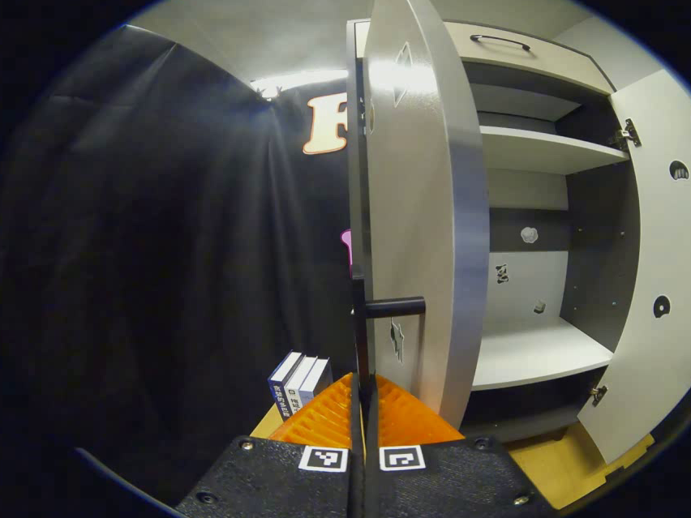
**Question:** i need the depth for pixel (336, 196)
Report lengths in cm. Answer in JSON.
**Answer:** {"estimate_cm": 94.3}

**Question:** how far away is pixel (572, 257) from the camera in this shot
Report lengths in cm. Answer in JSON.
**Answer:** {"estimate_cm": 47.9}

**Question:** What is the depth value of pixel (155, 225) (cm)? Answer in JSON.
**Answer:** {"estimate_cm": 52.8}

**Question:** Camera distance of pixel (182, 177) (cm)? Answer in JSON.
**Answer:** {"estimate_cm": 59.3}

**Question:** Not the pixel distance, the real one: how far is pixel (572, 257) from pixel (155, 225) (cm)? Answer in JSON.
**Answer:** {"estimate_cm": 107.5}

